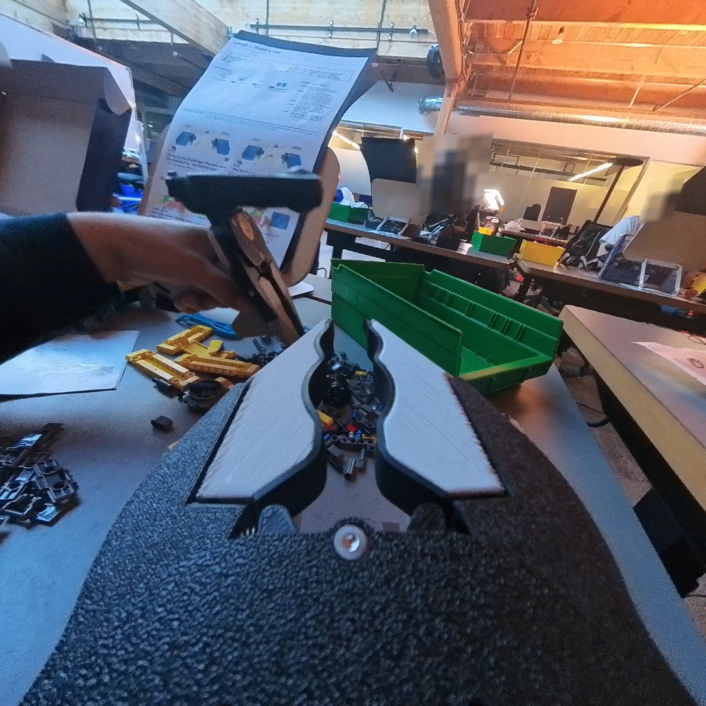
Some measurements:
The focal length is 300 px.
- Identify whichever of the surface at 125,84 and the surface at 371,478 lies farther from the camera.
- The surface at 125,84 is more distant.
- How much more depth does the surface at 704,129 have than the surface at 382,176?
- 2.87 m, approximately.
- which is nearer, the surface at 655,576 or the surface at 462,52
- It looks like the surface at 655,576 is nearer.
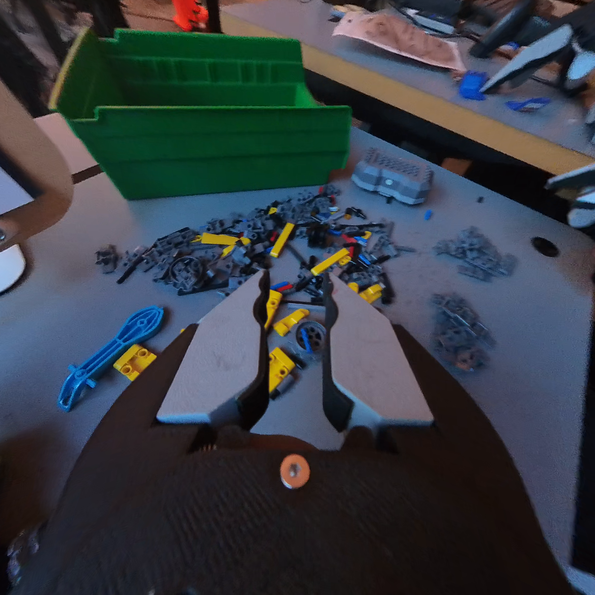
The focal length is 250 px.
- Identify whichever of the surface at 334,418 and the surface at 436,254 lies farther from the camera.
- The surface at 436,254 is more distant.
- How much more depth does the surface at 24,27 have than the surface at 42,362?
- 1.86 m, approximately.
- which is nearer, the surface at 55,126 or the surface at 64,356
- It looks like the surface at 64,356 is nearer.
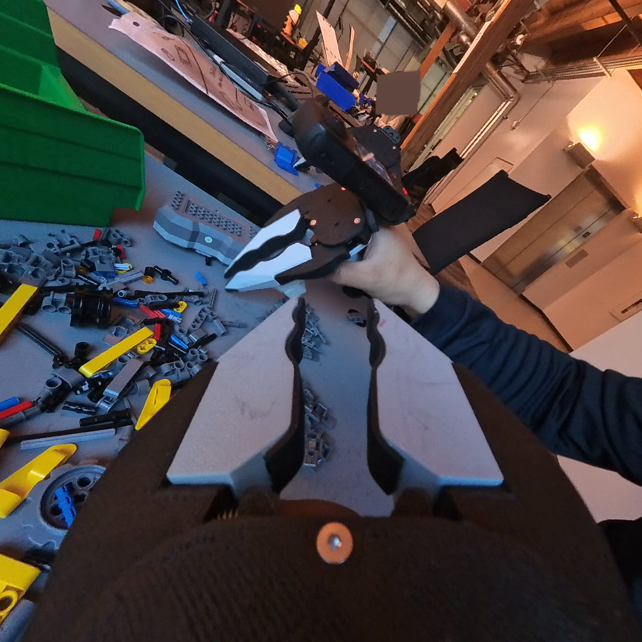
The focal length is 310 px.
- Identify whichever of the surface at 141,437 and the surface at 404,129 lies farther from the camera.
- The surface at 404,129 is more distant.
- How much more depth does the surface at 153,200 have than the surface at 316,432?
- 0.11 m, approximately.
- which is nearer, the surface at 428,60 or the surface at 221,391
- It looks like the surface at 221,391 is nearer.
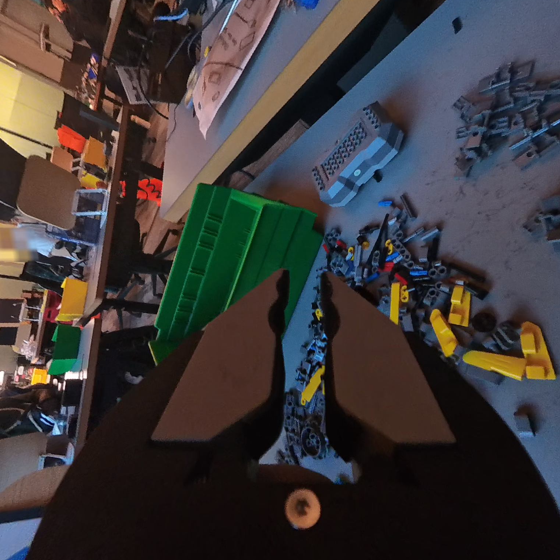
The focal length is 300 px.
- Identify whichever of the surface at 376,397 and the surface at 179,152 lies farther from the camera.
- The surface at 179,152 is more distant.
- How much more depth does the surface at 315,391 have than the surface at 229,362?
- 0.24 m, approximately.
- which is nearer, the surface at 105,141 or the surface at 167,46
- It looks like the surface at 167,46 is nearer.
